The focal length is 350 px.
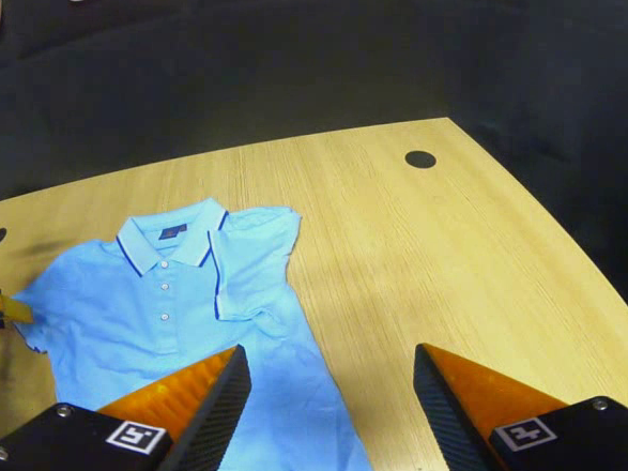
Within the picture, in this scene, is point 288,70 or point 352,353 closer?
point 352,353

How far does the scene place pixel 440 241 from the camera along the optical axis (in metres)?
0.397

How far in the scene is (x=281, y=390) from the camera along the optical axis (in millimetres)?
282

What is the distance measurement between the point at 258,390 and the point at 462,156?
49.7cm

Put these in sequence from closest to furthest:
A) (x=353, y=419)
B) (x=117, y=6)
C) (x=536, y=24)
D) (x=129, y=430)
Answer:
(x=129, y=430)
(x=353, y=419)
(x=117, y=6)
(x=536, y=24)

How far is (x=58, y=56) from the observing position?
0.357 metres

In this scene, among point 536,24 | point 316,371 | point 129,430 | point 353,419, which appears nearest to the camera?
point 129,430

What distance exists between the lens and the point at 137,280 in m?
0.382

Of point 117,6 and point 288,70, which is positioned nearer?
point 117,6

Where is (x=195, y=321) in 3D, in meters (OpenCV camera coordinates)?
(-0.126, 0.106, 0.340)

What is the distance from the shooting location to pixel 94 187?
548 mm

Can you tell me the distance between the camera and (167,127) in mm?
532

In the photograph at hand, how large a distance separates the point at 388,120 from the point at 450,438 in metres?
0.622

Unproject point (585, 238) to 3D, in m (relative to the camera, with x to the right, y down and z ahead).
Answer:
(0.655, 0.026, 0.640)

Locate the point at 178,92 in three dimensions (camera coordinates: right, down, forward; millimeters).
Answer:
(-225, -258, 481)

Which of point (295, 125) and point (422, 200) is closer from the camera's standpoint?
point (422, 200)

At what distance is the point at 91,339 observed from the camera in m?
0.310

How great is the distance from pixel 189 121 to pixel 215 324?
15.63 inches

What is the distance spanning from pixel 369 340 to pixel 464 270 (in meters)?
0.144

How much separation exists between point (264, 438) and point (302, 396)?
0.187 feet

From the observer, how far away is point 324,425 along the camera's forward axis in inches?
10.03

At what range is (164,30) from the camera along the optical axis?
0.384 metres

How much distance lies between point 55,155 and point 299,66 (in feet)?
1.647
